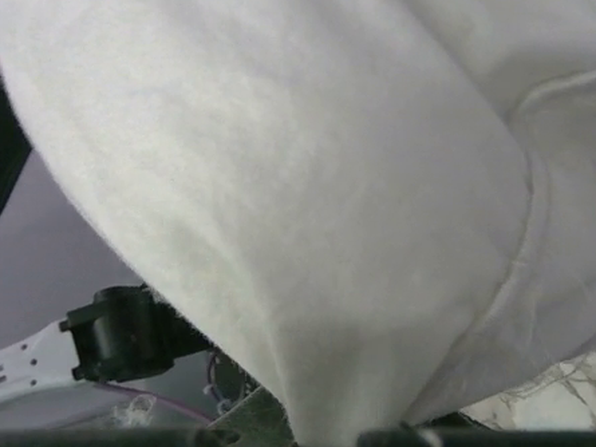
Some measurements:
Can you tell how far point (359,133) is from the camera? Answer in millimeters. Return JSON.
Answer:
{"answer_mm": 93}
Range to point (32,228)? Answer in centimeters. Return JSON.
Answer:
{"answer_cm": 81.7}
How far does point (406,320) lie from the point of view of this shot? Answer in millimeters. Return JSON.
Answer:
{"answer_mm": 89}
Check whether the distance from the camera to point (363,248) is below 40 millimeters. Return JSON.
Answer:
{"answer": false}
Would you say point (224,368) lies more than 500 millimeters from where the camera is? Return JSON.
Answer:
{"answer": true}
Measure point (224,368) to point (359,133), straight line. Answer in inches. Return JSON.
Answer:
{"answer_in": 24.1}
